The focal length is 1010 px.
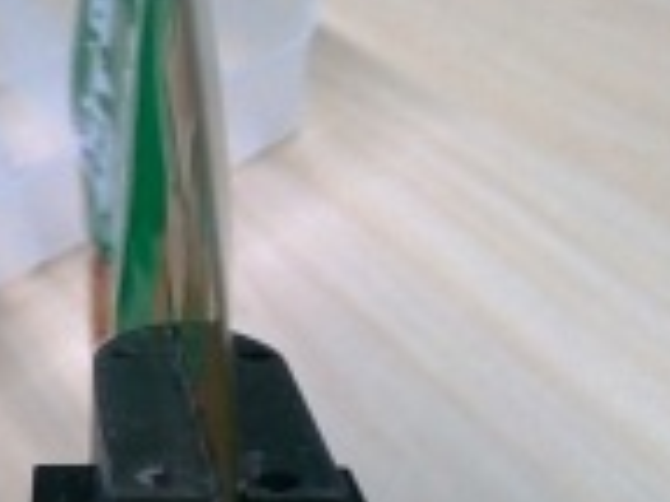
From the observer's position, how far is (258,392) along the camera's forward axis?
0.096 m

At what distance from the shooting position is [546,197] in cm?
40.2

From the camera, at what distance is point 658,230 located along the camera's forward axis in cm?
38.9

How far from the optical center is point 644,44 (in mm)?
476

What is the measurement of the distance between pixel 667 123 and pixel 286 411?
369 mm

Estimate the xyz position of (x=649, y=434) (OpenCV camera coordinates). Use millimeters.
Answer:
(88, 55, 323)

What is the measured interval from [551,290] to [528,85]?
0.120 m

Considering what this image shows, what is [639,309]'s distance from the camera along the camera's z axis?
36.0 centimetres

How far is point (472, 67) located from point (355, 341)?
0.548 feet

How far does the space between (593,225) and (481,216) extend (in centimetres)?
3.7

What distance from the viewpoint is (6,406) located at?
0.322 metres

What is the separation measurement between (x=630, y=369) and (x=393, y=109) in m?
0.156

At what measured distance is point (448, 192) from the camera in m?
0.404

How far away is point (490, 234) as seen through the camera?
386mm

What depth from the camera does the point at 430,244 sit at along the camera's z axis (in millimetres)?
383

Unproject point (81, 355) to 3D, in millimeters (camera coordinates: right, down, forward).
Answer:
(-87, 36, 340)

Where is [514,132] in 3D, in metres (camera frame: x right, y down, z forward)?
(0.066, -0.045, 0.430)
